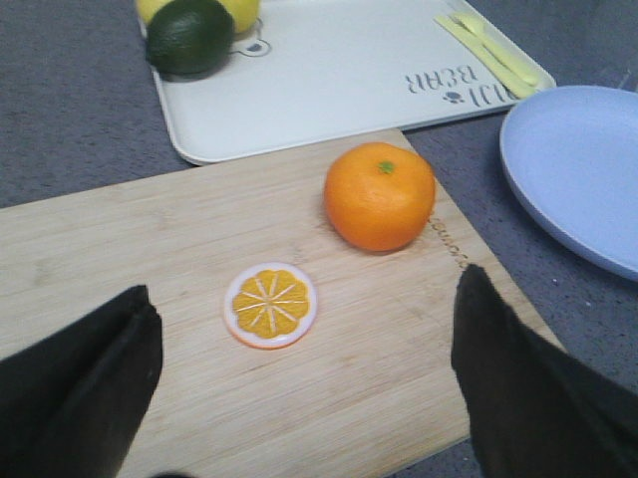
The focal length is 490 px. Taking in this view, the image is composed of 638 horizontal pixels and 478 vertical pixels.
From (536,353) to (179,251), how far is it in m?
0.269

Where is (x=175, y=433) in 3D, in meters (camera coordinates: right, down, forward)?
(-0.072, 0.109, 0.247)

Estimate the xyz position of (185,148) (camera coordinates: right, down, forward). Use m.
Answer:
(-0.108, -0.055, 0.397)

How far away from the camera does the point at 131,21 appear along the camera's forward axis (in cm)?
52.6

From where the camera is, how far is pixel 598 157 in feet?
1.391

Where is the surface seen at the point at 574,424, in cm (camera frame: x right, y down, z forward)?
(3.7, 3.0, 7.2)

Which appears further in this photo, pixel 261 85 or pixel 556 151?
pixel 261 85

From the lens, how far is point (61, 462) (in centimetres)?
7.3

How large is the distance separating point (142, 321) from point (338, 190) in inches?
8.79

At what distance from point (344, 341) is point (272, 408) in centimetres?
5.7

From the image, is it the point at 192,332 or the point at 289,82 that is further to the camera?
the point at 289,82

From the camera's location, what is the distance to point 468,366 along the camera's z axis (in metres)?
0.104

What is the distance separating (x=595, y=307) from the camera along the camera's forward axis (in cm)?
32.6

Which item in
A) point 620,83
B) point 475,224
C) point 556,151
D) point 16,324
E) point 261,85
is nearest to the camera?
point 16,324

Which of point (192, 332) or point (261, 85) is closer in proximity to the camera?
point (192, 332)

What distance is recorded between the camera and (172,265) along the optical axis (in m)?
0.312

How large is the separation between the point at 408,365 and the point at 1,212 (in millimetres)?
279

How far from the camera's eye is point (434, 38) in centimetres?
54.8

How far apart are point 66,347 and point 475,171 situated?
14.79 inches

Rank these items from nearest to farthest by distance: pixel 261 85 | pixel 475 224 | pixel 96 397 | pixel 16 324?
pixel 96 397
pixel 16 324
pixel 475 224
pixel 261 85

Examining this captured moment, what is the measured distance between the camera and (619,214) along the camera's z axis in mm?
380

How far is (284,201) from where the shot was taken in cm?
35.7

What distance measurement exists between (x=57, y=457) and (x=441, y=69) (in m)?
0.501
